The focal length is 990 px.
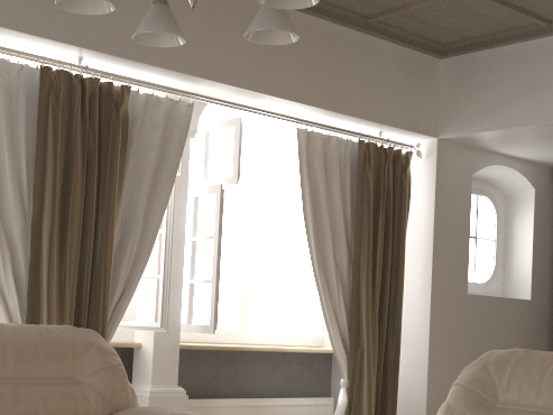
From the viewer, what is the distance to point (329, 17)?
20.5 feet

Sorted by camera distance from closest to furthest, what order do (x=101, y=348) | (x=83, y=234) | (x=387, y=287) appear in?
(x=101, y=348)
(x=83, y=234)
(x=387, y=287)

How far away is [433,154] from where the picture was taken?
277 inches

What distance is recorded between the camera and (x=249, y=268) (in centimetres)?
710

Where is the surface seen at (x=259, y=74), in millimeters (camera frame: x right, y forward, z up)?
(-102, 5894, 773)

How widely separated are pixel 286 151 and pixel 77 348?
11.2 feet

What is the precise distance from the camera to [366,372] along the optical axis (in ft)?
21.1

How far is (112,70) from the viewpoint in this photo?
5.49 metres

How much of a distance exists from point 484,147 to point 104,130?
312cm

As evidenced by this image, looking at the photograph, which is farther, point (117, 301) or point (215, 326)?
point (215, 326)

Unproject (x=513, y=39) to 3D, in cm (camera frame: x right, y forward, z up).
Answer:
(152, 660, 107)

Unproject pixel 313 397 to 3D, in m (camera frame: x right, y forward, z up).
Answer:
(0.27, 7.32, -1.41)

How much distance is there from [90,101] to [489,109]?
282 cm

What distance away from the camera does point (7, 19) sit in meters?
4.78

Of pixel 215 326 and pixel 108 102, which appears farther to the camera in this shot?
pixel 215 326

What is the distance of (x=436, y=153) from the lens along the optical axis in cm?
701

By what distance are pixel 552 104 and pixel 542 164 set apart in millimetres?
1549

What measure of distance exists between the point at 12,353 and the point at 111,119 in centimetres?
165

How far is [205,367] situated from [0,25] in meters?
2.83

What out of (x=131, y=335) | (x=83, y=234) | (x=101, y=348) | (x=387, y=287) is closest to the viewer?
(x=101, y=348)

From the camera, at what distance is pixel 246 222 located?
23.3 ft

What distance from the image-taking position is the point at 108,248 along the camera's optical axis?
517 centimetres

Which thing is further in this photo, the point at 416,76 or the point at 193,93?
the point at 416,76
